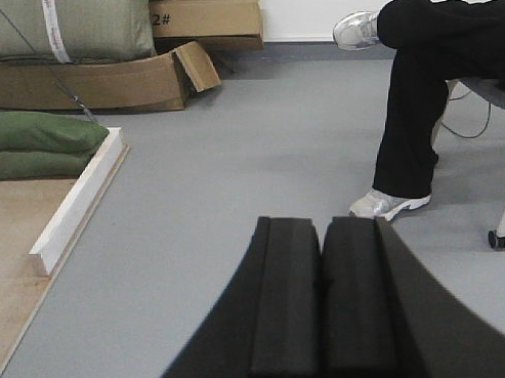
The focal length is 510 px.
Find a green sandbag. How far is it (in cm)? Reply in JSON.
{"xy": [36, 143], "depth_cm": 165.4}
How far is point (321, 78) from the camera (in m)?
2.483
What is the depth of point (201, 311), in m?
1.227
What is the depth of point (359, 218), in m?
0.122
